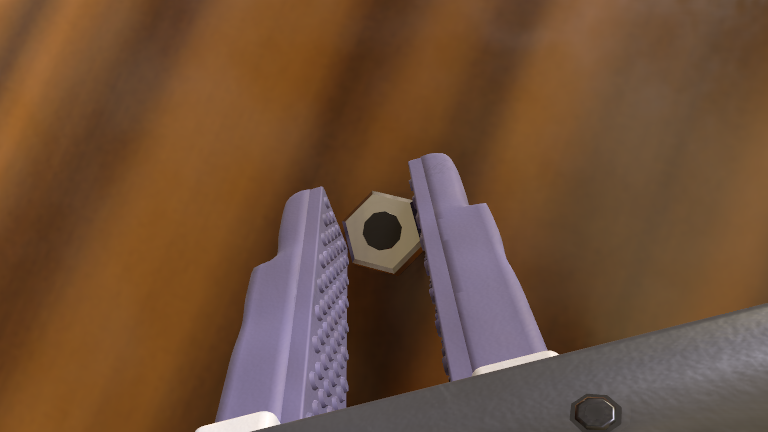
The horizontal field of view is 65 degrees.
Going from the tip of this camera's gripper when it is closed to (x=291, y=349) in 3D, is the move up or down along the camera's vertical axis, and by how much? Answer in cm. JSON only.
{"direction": "down", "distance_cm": 2.5}

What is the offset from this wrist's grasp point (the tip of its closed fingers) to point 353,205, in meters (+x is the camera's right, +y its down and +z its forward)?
(-0.007, 0.000, 0.018)

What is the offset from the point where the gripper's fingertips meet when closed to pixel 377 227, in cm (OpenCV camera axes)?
(0.0, 0.5, -0.3)

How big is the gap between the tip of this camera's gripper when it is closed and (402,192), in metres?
0.018

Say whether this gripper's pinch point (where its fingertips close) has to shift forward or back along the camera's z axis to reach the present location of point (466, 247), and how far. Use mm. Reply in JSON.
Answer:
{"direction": "back", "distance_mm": 45}

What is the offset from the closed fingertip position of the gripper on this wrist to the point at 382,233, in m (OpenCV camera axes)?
(0.002, 0.007, -0.003)

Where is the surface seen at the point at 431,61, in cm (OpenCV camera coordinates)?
(1.4, -4.5, 17.5)

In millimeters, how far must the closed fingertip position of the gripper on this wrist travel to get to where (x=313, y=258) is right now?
36

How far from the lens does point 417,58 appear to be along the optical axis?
6.91 inches

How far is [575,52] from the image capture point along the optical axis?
0.168m

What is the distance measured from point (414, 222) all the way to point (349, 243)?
0.017 meters

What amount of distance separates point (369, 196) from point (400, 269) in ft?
0.066

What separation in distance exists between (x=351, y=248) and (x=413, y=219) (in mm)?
17

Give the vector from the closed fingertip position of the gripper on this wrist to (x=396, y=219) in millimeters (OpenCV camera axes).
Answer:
(5, 3, -3)

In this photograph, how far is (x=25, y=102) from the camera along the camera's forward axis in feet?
0.636

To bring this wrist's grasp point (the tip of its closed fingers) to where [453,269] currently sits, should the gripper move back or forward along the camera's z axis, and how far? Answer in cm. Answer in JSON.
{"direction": "back", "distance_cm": 4.9}

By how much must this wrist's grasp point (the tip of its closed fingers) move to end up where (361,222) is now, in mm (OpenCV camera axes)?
(-4, 4, -1)

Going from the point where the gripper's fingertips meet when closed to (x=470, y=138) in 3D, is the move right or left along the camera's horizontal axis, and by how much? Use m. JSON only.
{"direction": "right", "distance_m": 0.026}

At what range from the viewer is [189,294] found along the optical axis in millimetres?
174

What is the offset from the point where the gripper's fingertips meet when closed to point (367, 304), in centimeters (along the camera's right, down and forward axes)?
(-0.3, 2.7, 1.3)
